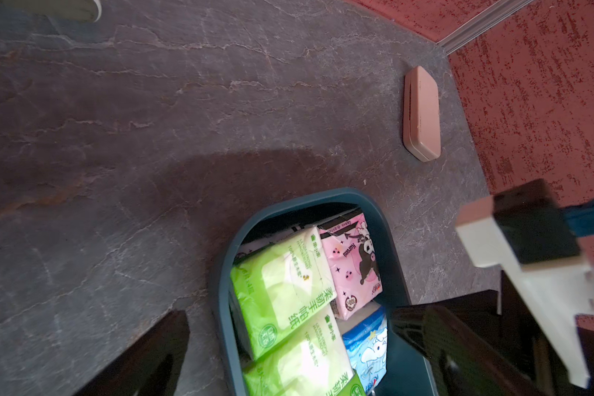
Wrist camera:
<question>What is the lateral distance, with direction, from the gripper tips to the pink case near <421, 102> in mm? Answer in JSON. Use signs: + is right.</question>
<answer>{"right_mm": 196}</answer>
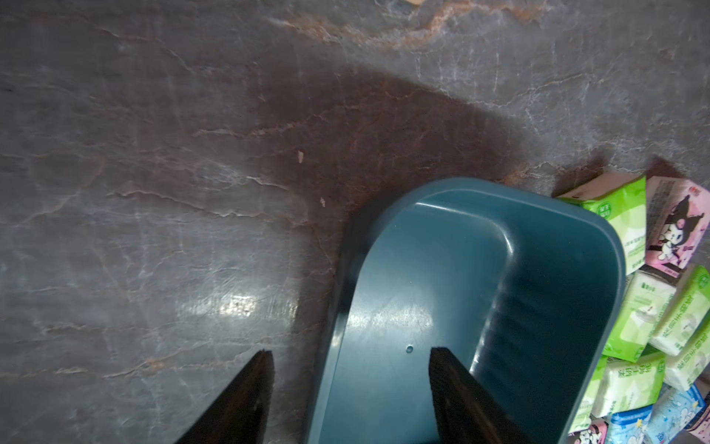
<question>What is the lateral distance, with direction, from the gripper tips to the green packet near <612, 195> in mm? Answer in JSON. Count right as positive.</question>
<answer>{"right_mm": 182}</answer>
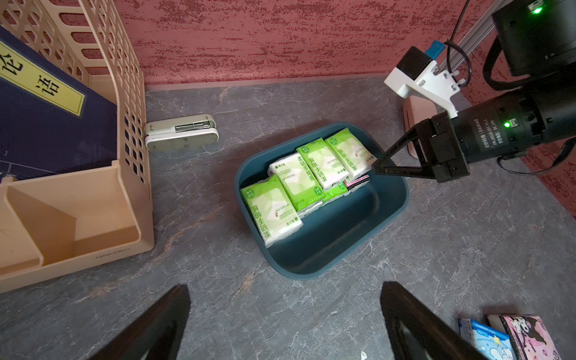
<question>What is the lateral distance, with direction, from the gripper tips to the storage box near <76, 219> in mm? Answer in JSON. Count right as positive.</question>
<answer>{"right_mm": -255}</answer>
